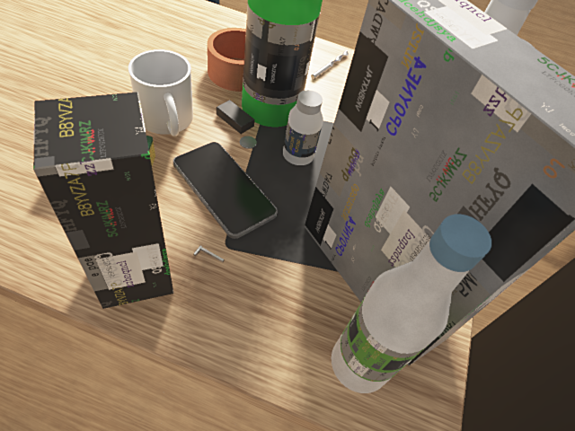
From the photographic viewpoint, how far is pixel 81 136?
0.948 feet

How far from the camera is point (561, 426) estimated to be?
0.792 meters

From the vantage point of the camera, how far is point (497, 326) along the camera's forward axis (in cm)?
119.9

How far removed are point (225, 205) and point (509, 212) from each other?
0.327m

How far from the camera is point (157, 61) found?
57.6cm

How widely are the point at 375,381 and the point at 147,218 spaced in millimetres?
241

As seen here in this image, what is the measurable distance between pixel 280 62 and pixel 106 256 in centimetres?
31.5

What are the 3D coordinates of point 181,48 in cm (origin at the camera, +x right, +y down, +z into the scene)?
(-17.1, -26.7, 70.1)

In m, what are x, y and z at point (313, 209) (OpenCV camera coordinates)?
(0.029, -0.007, 0.490)

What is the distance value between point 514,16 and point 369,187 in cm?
16.5

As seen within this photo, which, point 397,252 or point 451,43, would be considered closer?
point 451,43

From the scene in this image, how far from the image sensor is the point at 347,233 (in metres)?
0.446

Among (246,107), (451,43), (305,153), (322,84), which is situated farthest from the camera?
(322,84)

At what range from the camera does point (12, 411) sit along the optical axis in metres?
1.133

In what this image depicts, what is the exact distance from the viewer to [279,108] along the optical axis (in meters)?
0.595

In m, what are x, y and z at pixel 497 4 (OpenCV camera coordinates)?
(0.153, -0.154, 0.318)

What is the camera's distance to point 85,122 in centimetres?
29.7

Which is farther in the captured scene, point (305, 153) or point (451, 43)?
point (305, 153)

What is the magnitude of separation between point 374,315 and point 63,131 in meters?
0.250

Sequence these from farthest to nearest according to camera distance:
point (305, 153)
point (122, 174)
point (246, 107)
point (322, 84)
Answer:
point (322, 84), point (246, 107), point (305, 153), point (122, 174)

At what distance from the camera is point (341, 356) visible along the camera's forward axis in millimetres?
399

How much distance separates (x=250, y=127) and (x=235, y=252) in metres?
0.203

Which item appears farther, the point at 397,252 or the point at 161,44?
the point at 161,44
